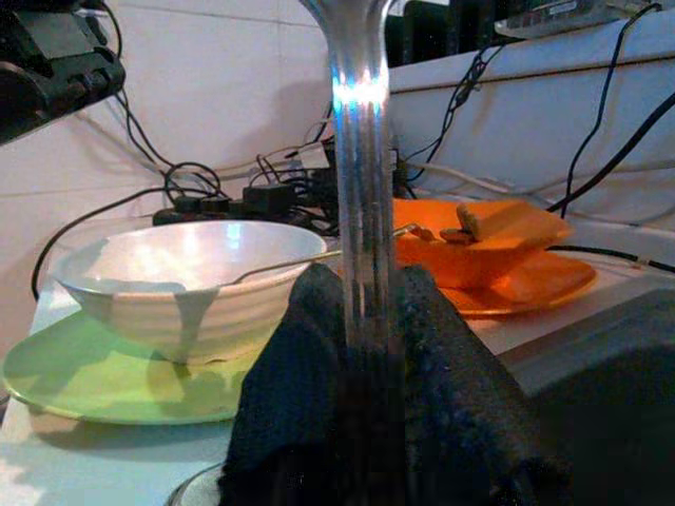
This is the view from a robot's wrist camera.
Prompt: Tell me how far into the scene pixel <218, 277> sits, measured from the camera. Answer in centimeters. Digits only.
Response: 31.1

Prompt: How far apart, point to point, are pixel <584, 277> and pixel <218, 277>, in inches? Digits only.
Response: 11.5

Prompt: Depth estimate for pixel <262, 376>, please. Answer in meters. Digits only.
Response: 0.064

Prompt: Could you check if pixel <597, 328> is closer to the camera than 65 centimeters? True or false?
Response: true

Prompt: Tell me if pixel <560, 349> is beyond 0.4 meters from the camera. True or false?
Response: false

